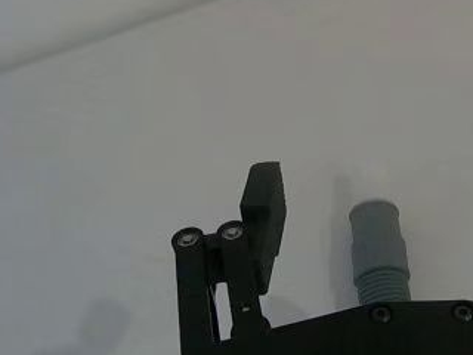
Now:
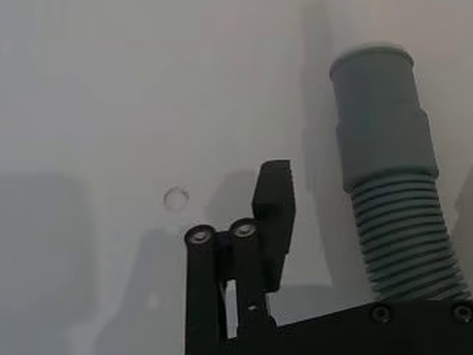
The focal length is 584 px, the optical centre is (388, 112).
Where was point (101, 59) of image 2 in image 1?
[205, 205]
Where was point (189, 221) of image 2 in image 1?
hidden
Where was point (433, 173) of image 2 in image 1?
[407, 275]
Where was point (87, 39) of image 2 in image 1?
[198, 192]
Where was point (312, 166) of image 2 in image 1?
[333, 276]
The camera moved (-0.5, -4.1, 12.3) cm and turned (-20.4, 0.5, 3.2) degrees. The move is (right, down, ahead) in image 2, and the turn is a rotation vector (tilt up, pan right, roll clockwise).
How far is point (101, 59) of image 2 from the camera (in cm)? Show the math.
Same point in image 1: (205, 205)
Lens distortion: small
Corrected for the turn = (205, 205) rotated by (20.4, -0.5, -3.2) degrees = (198, 5)
Parallax in x = 198 − 101 = 97 px
Pixels from centre = 198 − 388 = -190 px
Depth = (focal length × move right − pixels from centre × move ahead) / parallax = (584 × (-0.5) − (-190) × 12.3) / 97 = (-292 − (-2337)) / 97 = 2045 / 97 = 21.1 cm
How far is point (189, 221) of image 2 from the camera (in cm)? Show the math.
Same point in image 1: hidden, so can't triangulate
Estimated depth ≈ 18.2 cm
